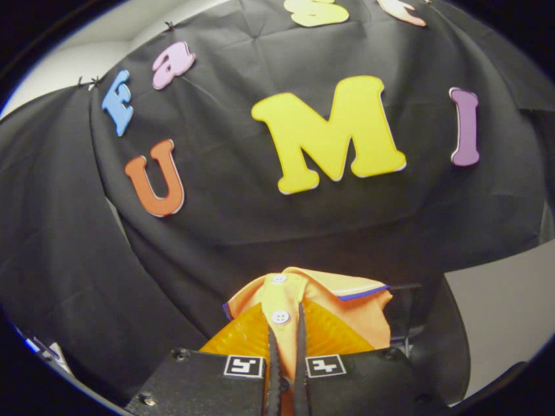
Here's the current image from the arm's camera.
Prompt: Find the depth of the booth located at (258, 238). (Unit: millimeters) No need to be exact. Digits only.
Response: 665

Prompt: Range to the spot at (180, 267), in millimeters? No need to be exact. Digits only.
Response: 786

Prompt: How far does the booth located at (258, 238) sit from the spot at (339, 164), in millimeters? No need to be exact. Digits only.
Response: 359

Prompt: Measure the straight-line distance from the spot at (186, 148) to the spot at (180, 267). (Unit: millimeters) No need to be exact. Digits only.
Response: 550

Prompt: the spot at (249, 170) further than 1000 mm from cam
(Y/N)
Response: N

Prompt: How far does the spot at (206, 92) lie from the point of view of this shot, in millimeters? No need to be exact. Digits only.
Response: 507

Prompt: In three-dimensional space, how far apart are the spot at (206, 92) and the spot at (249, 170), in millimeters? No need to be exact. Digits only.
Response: 314

